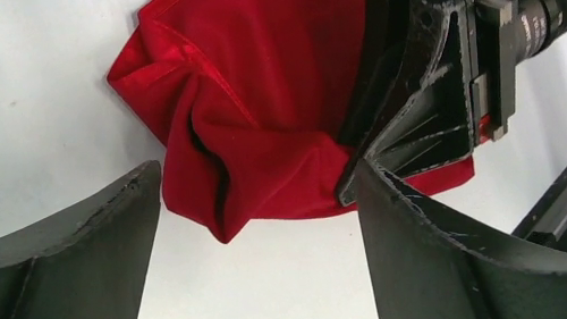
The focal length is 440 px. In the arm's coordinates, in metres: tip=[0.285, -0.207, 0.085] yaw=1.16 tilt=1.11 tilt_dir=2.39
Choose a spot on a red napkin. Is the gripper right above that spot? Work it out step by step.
Red napkin: at (259, 60)
Spot straight below the gripper: (182, 168)
Offset right in the picture ≈ 0.049 m
Offset up in the picture ≈ 0.058 m
Picture right, in the arm's axes = (cos(yaw), sin(yaw)) = (cos(1.16), sin(1.16)) = (0.399, 0.917)
Picture up, in the arm's axes = (-sin(yaw), cos(yaw)) = (-0.917, 0.399)
Move = offset right × picture right + offset up × picture up = 0.049 × (0.399, 0.917) + 0.058 × (-0.917, 0.399) = (-0.034, 0.068) m
Target = tip + move = (0.285, -0.207) + (-0.034, 0.068) = (0.251, -0.139) m
Length of the move = √((-0.034)² + 0.068²) = 0.076 m
Lined up (within 0.02 m)? 0.076 ≥ 0.02, so no
